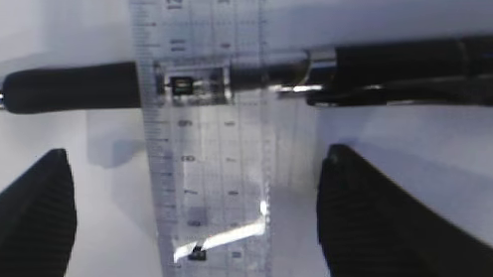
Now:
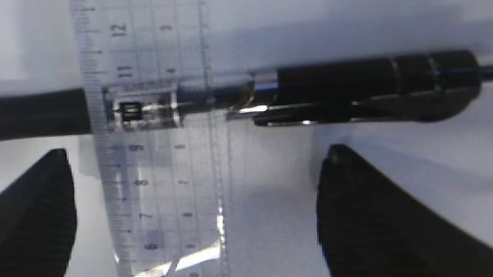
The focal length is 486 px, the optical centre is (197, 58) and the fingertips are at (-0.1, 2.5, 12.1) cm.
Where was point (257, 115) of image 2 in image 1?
[312, 95]
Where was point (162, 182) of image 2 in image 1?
[209, 158]
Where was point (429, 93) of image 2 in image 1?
out of view
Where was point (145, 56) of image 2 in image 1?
[200, 29]
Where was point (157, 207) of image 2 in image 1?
[202, 184]
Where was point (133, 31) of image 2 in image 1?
[189, 3]
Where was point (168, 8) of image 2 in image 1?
out of view
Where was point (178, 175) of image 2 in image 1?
[226, 152]
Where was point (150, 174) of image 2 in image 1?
[197, 150]
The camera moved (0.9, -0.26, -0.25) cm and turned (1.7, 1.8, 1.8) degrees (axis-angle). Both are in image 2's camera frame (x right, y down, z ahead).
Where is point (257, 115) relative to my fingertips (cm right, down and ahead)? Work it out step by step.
Same point in image 1: (312, 95)
Lens distortion: small
Corrected for the turn = (312, 95) rotated by (-1.7, -1.8, -1.8) degrees = (298, 106)
Parallax in x = 298 − 257 = 41 px
Pixels from centre = 298 − 197 = 101 px
Depth = (focal length × move right − pixels from centre × move ahead) ÷ parallax = (486 × 0.9 − 101 × (-0.25)) ÷ 41 = (437.4 − (-25.25)) ÷ 41 = 462.65 ÷ 41 = 11.3 cm
Right of the camera = (x − centre x) × depth ÷ focal length = (257 − 197) × 11.3 ÷ 486 = 1.4 cm
Down from the camera = (y − centre y) × depth ÷ focal length = (115 − 58) × 11.3 ÷ 486 = 1.3 cm
From the fingertips = (right, down, depth) − fingertips = (1.4, 1.3, 11.3) − (-0.1, 2.5, 12.1) = (1.5, -1.2, -0.8) cm
Between the fingers? maybe
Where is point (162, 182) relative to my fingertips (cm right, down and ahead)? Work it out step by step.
Same point in image 1: (209, 158)
Lens distortion: small
Corrected for the turn = (209, 158) rotated by (-1.7, -1.8, -1.8) degrees = (197, 173)
Parallax in x = 197 − 162 = 35 px
Pixels from centre = 197 − 197 = 0 px
Depth = (focal length × move right − pixels from centre × move ahead) ÷ parallax = (486 × 0.9 − 0 × (-0.25)) ÷ 35 = (437.4 − 0) ÷ 35 = 437.4 ÷ 35 = 12.5 cm
Right of the camera = (x − centre x) × depth ÷ focal length = (162 − 197) × 12.5 ÷ 486 = -0.9 cm
Down from the camera = (y − centre y) × depth ÷ focal length = (182 − 58) × 12.5 ÷ 486 = 3.2 cm
From the fingertips = (right, down, depth) − fingertips = (-0.9, 3.2, 12.5) − (-0.1, 2.5, 12.1) = (-0.8, 0.7, 0.4) cm
Between the fingers? yes
